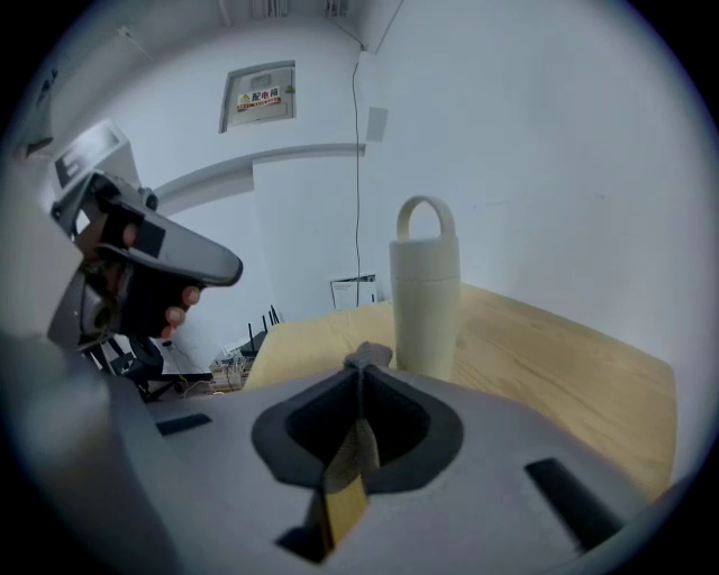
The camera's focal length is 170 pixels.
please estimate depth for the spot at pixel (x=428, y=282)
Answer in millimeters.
119 millimeters
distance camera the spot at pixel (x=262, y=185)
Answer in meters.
0.789 meters
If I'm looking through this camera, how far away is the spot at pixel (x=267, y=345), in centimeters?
31.4 centimeters
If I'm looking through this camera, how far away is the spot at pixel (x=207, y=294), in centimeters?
90.6 centimeters
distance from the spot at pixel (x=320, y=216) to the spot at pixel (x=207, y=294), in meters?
0.927 meters
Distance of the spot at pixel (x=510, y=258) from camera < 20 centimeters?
no
